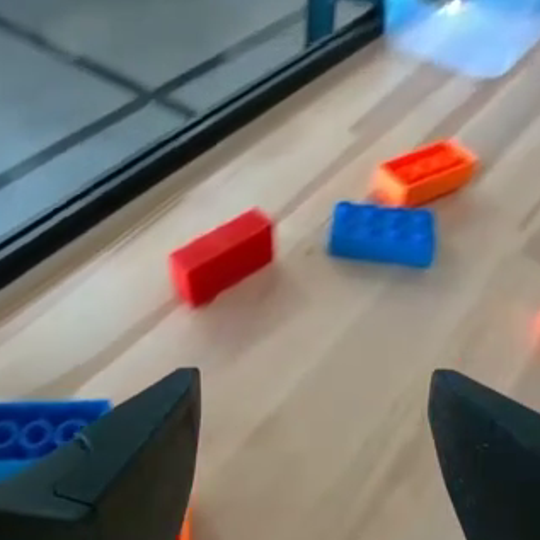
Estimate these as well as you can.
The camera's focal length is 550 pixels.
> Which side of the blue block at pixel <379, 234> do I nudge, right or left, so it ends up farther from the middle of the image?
left
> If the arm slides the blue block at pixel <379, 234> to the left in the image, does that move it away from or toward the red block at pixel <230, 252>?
toward
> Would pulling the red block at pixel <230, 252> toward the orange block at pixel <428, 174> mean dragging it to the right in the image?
yes
